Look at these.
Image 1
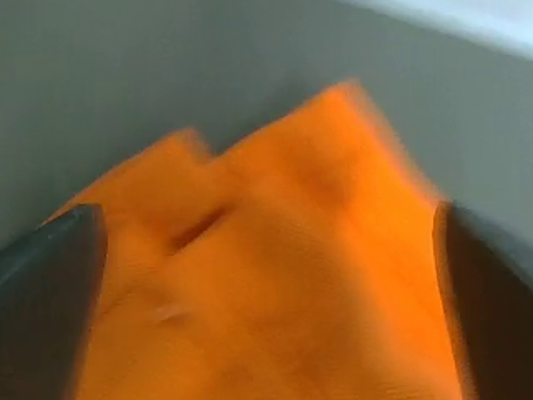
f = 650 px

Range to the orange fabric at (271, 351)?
About 17.3 centimeters
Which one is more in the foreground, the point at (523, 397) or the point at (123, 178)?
The point at (523, 397)
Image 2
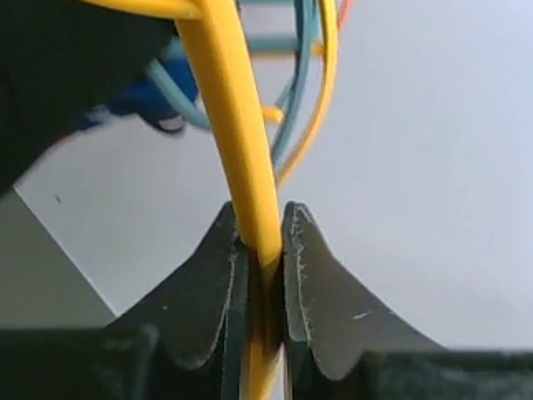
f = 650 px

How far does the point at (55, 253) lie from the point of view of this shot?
About 70.0 centimeters
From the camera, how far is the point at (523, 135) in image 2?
About 51.9 centimeters
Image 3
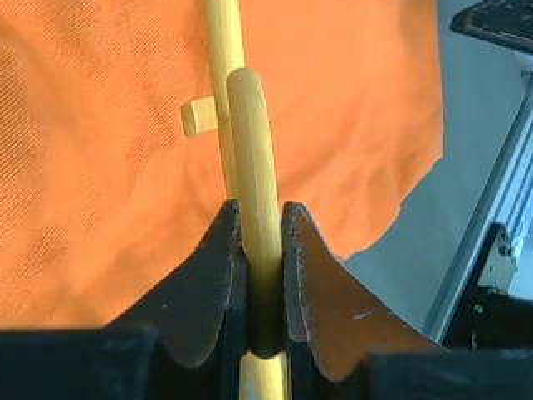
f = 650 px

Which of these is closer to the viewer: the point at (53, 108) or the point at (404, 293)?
The point at (53, 108)
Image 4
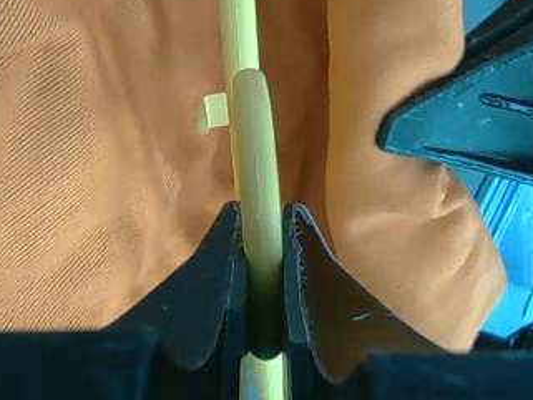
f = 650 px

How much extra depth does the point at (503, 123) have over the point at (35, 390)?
About 18.2 centimeters
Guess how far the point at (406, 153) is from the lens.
About 21.1 centimeters
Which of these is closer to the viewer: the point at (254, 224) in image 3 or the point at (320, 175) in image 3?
The point at (254, 224) in image 3
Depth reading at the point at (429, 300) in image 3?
About 55.8 centimeters
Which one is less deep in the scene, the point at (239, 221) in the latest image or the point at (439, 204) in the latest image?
The point at (239, 221) in the latest image
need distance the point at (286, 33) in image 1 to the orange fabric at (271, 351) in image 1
About 9.7 centimeters
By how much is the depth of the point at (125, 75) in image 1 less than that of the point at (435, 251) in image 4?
3.7 centimeters
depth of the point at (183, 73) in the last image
About 23.5 centimeters
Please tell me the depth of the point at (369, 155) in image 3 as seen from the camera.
About 42.0 centimeters
